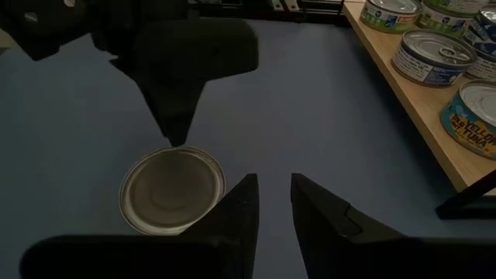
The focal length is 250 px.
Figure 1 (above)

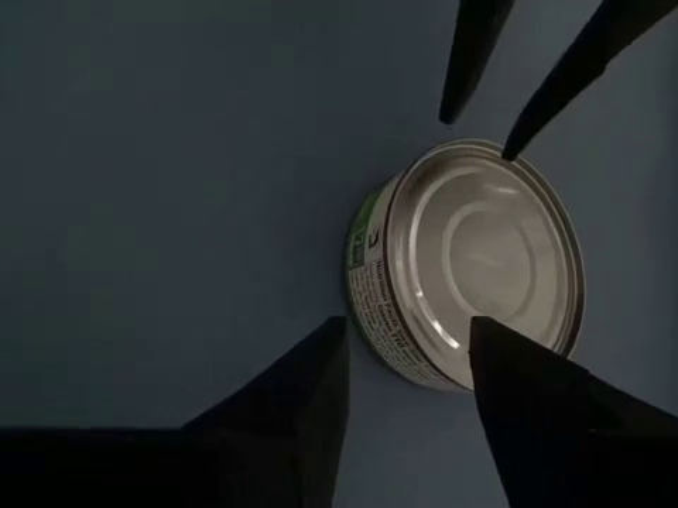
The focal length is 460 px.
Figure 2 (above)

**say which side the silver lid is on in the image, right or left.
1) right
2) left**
1

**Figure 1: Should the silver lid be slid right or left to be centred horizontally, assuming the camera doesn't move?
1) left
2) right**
2

